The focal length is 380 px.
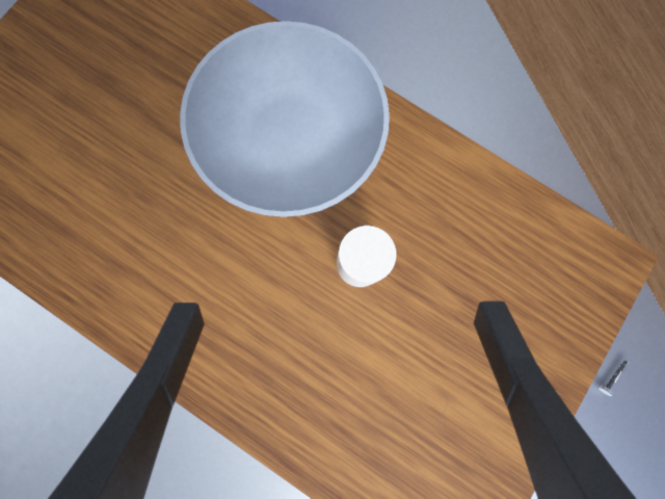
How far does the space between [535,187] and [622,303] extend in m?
0.091

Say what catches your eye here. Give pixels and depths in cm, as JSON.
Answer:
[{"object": "cylinder", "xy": [366, 256], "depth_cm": 19.8}, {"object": "bowl", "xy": [284, 119], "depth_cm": 25.2}, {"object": "bolt", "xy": [613, 378], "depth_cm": 23.3}]

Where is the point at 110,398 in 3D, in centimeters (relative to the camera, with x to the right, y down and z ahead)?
(-13.4, 9.0, 22.9)

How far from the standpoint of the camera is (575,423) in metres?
0.088

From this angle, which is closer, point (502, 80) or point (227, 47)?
point (227, 47)

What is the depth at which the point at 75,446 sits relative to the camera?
0.736 feet

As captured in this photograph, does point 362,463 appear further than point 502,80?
No

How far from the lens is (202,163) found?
0.722 ft

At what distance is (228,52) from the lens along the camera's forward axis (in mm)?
231

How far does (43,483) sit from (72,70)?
0.855 ft

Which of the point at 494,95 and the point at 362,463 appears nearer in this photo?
the point at 362,463

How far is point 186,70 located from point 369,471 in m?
0.283

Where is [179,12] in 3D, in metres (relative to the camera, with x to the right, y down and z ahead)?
(-0.107, -0.165, 0.266)

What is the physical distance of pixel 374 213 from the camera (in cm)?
24.7

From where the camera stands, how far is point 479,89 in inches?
10.42

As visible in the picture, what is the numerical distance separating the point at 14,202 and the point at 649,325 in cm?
41.4

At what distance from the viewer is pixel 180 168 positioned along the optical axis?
0.249m

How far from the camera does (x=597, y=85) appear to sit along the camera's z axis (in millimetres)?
1140
